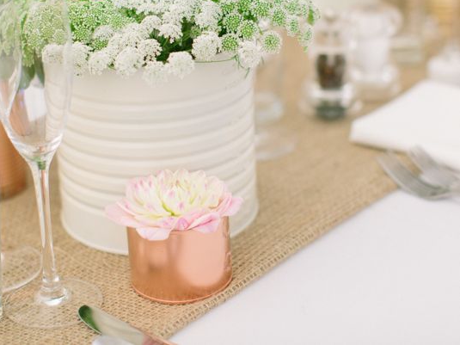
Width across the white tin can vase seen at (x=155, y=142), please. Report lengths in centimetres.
14.6
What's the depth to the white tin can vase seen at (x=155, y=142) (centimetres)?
95.2
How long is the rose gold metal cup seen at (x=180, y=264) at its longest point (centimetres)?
6.6
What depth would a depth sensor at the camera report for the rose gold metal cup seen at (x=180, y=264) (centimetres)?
90.5
